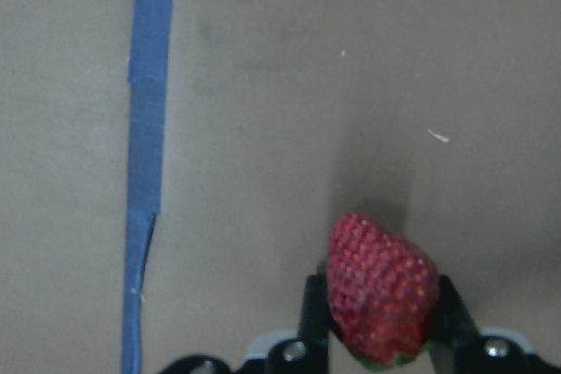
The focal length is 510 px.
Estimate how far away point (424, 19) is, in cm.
13.9
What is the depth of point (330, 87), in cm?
14.4
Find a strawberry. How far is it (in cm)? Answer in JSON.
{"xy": [380, 277], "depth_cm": 12.9}
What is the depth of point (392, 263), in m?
0.131
